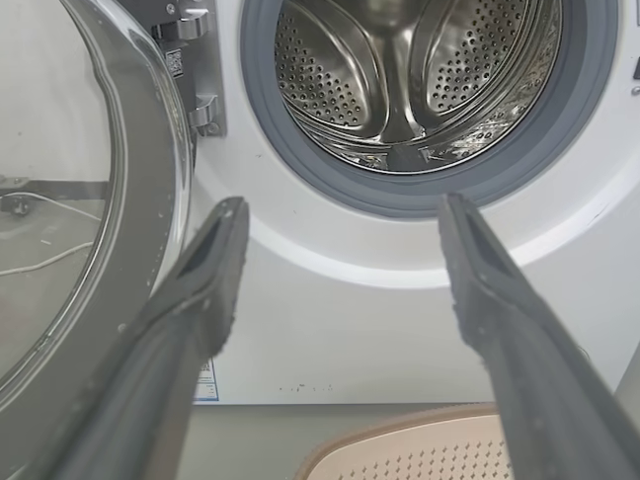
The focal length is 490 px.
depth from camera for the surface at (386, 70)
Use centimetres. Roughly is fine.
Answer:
about 81 cm
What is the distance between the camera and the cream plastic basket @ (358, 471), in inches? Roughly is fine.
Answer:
about 21 in
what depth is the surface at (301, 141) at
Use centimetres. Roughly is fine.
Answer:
about 48 cm
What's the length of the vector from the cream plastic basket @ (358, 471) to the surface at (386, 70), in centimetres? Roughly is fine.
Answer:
about 60 cm
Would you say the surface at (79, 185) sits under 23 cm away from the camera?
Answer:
no
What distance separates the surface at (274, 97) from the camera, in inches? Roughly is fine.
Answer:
about 18 in
